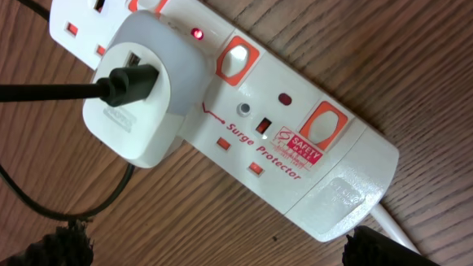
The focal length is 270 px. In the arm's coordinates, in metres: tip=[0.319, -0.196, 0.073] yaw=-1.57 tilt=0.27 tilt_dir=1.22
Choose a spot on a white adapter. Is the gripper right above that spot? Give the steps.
White adapter: at (137, 127)
Where the gripper would land: (250, 172)
Gap right in the picture ~ -0.044 m
Gap up in the picture ~ 0.032 m
Picture right, in the arm's axes = (cos(yaw), sin(yaw)) = (cos(-1.57), sin(-1.57)) = (0.001, -1.000)
Picture up, in the arm's axes = (-sin(yaw), cos(yaw)) = (1.000, 0.001)
Move = gap right * picture right + gap up * picture up = -0.044 * (0.001, -1.000) + 0.032 * (1.000, 0.001) = (0.032, 0.044) m
Target = tip + move = (0.319, -0.196) + (0.032, 0.044) = (0.351, -0.152) m
Distance to move = sqrt(0.032**2 + 0.044**2) = 0.054 m
Lined up (within 0.02 m)? 0.054 >= 0.02, so no
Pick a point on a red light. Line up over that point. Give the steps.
Red light: at (198, 33)
Where the gripper would land: (250, 172)
Gap right in the picture ~ -0.028 m
Gap up in the picture ~ 0.072 m
Picture right, in the arm's axes = (cos(yaw), sin(yaw)) = (cos(-1.57), sin(-1.57)) = (0.001, -1.000)
Picture up, in the arm's axes = (-sin(yaw), cos(yaw)) = (1.000, 0.001)
Move = gap right * picture right + gap up * picture up = -0.028 * (0.001, -1.000) + 0.072 * (1.000, 0.001) = (0.072, 0.028) m
Target = tip + move = (0.319, -0.196) + (0.072, 0.028) = (0.391, -0.168) m
Distance to move = sqrt(0.072**2 + 0.028**2) = 0.077 m
Lined up already (within 0.02 m)? 0.077 >= 0.02, so no
